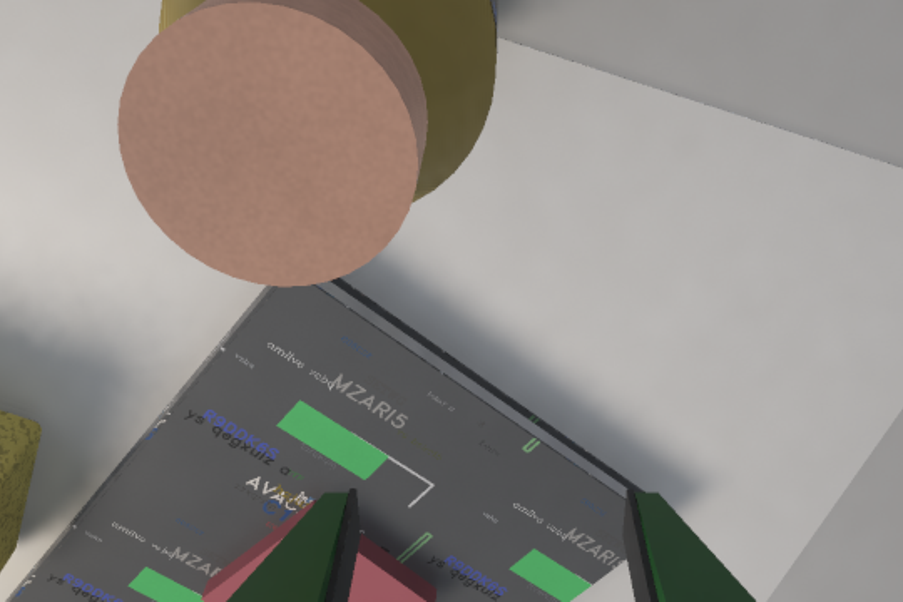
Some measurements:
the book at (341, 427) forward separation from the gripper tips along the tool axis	9.5 centimeters
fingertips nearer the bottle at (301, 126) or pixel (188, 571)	The bottle at (301, 126)
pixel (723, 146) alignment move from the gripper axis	5.5 centimeters right and 2.2 centimeters up
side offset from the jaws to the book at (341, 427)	4.1 centimeters left
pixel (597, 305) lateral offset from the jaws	2.8 centimeters right
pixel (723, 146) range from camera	20.1 centimeters
